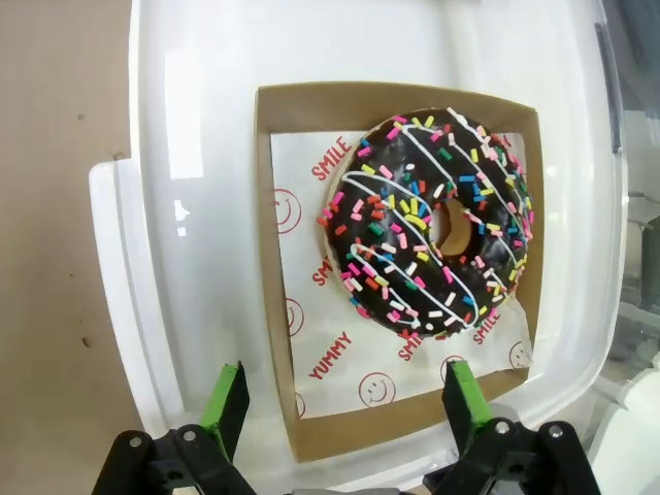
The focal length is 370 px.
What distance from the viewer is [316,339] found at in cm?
16.1

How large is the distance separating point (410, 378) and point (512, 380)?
0.056m

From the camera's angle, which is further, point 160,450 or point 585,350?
point 585,350

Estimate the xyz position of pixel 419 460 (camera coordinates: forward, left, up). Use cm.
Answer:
(17.1, -4.6, -10.7)

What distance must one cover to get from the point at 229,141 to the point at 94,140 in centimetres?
5.7

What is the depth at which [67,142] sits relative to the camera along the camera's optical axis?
4.69 inches

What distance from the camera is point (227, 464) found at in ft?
0.254

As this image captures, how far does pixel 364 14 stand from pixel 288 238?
0.107 m

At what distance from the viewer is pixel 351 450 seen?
143 millimetres

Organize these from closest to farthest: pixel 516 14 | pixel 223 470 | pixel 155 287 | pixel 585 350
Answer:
pixel 223 470 → pixel 155 287 → pixel 516 14 → pixel 585 350

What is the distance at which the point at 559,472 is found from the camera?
65mm

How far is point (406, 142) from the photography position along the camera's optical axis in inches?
4.84

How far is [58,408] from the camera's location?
133 millimetres

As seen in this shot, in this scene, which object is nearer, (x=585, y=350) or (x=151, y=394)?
(x=151, y=394)

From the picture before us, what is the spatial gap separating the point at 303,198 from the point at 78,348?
11.8 cm

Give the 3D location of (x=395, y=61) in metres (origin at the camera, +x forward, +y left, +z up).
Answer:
(0.152, -0.030, 0.088)

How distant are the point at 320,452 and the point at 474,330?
0.100 m

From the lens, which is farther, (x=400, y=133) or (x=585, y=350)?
(x=585, y=350)

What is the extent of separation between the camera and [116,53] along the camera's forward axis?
0.118m

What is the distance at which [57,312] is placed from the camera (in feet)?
0.420

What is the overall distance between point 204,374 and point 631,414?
0.439m

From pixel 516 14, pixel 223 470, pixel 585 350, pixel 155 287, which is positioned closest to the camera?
pixel 223 470

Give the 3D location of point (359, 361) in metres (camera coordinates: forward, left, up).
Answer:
(0.169, -0.013, -0.050)
